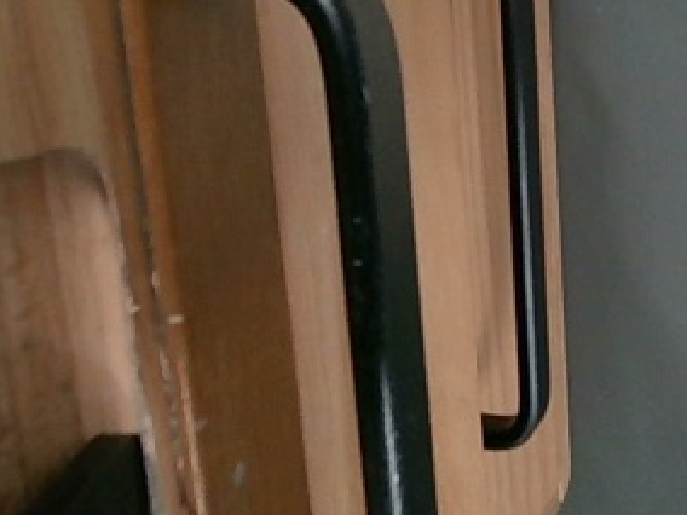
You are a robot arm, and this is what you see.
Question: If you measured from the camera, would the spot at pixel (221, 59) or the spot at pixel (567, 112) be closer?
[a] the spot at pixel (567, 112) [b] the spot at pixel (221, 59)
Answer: b

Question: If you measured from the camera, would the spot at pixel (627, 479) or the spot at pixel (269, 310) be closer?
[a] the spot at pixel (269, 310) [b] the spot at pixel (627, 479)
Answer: a

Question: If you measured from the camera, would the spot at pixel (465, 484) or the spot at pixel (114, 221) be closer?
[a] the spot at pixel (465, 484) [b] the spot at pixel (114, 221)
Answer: b

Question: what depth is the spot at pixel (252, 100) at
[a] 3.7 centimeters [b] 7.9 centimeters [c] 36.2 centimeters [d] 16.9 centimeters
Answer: d

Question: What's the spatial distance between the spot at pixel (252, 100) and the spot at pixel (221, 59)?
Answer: 1.1 centimeters

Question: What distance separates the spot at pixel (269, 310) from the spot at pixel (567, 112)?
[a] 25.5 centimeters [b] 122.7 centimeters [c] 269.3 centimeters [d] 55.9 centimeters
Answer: a

